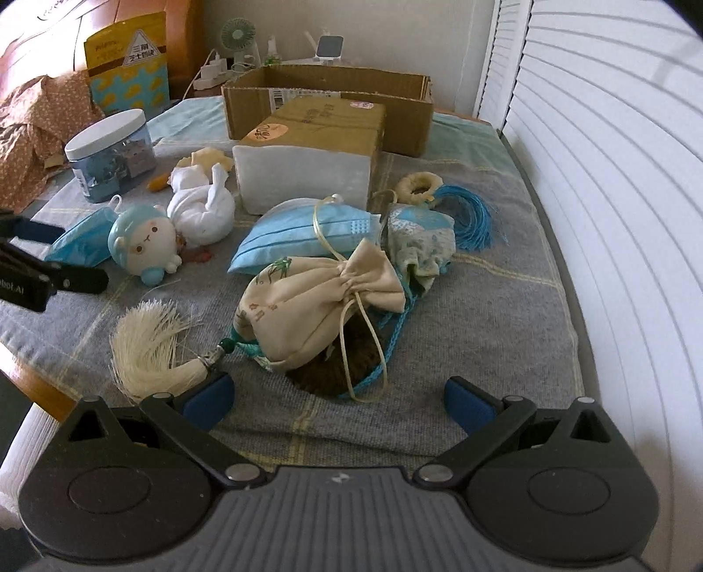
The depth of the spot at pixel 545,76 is 10.7 in.
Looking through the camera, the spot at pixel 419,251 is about 7.2 in away.
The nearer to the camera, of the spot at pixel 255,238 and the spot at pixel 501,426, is the spot at pixel 501,426.
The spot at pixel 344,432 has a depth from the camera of 5.3 in.
